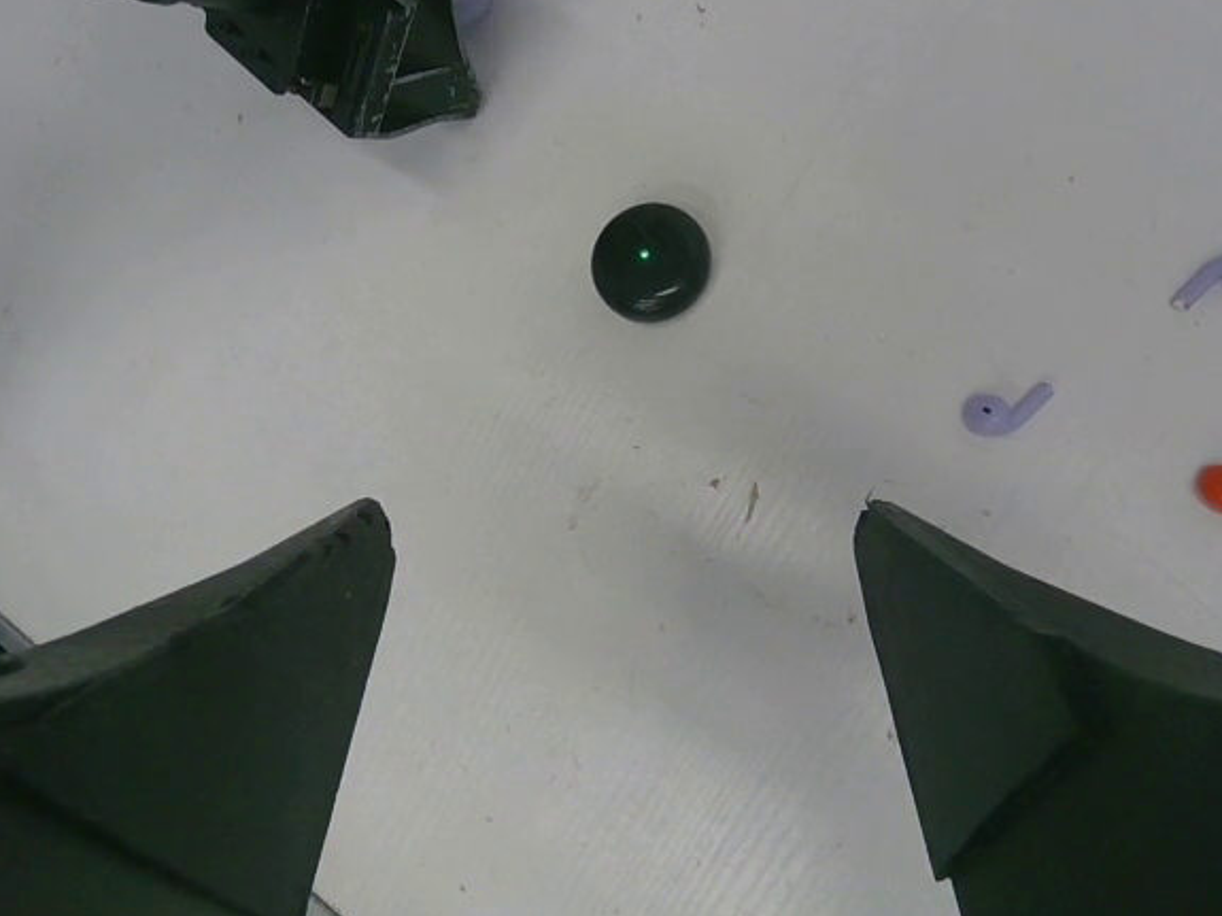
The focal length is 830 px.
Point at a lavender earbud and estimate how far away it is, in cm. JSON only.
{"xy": [991, 415], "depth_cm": 30.0}
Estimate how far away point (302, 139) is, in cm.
40.3
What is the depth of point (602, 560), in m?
0.334
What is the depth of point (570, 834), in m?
0.321
